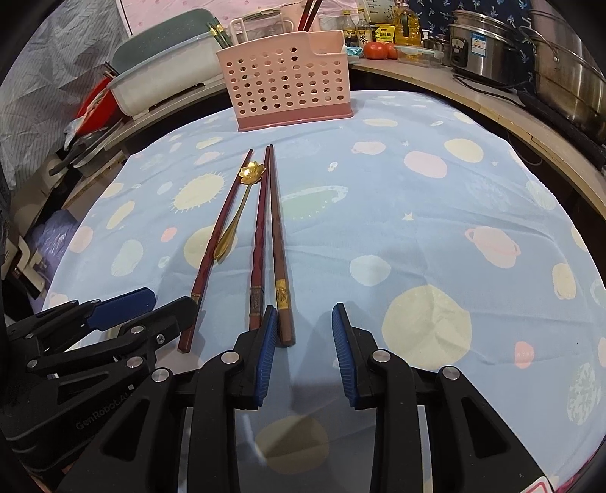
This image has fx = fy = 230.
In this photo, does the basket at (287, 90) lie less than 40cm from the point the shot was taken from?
yes
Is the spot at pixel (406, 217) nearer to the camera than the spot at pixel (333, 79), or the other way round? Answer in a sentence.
Comparing how far the spot at pixel (333, 79) and the spot at pixel (406, 217) are from the camera, the nearer is the spot at pixel (406, 217).
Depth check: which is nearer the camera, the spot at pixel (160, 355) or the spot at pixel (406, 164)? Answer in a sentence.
The nearer to the camera, of the spot at pixel (160, 355) and the spot at pixel (406, 164), is the spot at pixel (160, 355).
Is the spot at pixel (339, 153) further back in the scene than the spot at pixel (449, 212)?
yes
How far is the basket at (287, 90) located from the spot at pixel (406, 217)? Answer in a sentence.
The distance from the basket at (287, 90) to the spot at pixel (406, 217) is 26cm.
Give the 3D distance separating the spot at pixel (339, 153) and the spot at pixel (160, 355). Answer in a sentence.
The actual distance between the spot at pixel (339, 153) and the spot at pixel (160, 355) is close to 24cm.
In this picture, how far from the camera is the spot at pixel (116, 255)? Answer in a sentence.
The distance between the lens and the spot at pixel (116, 255) is 19cm.
